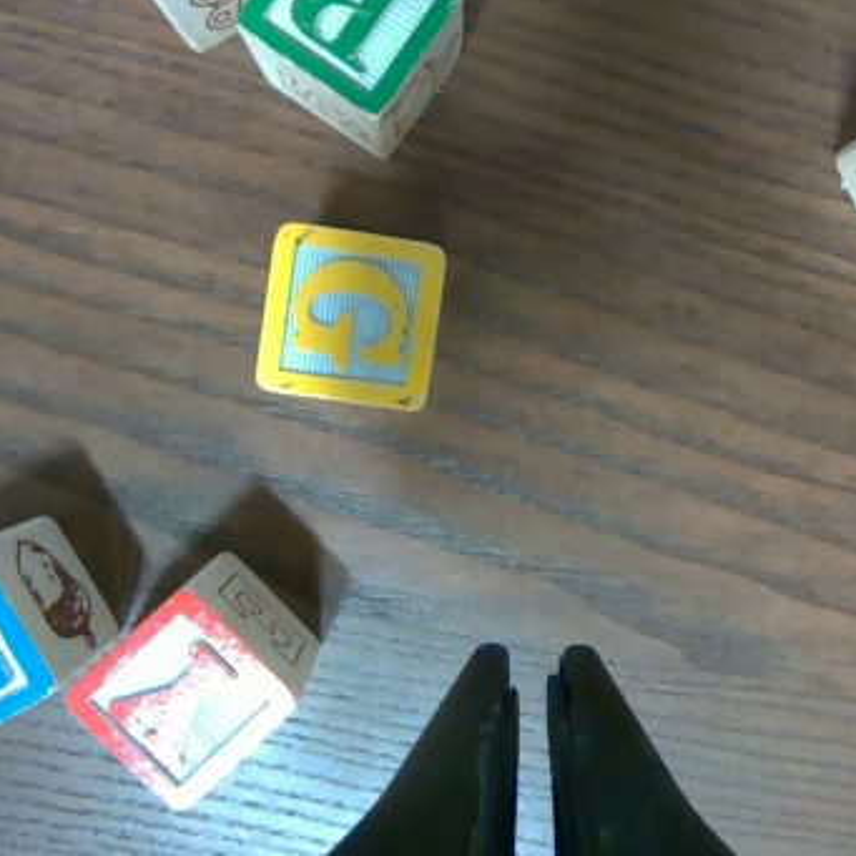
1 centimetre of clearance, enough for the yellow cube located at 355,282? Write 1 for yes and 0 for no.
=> 0
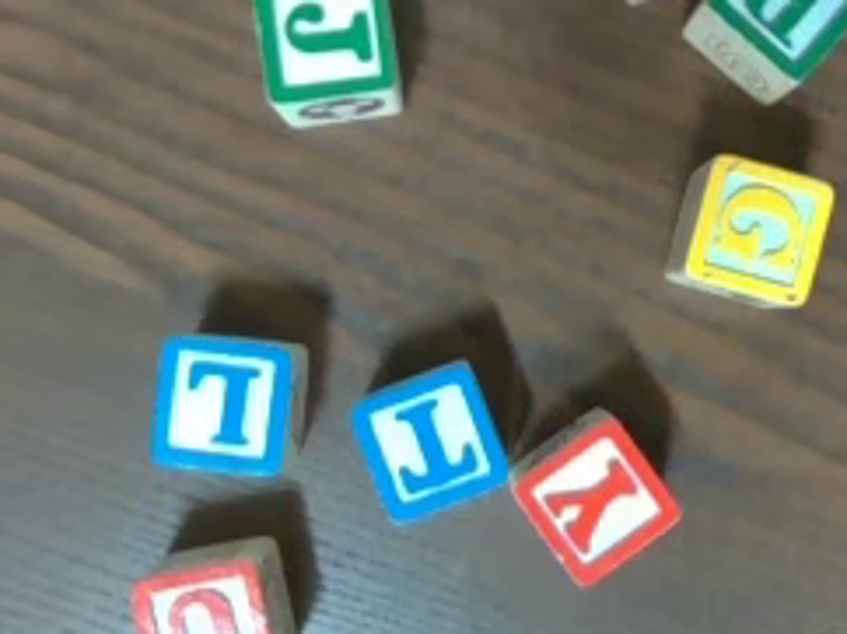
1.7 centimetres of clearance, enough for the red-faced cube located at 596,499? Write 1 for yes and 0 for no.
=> 0
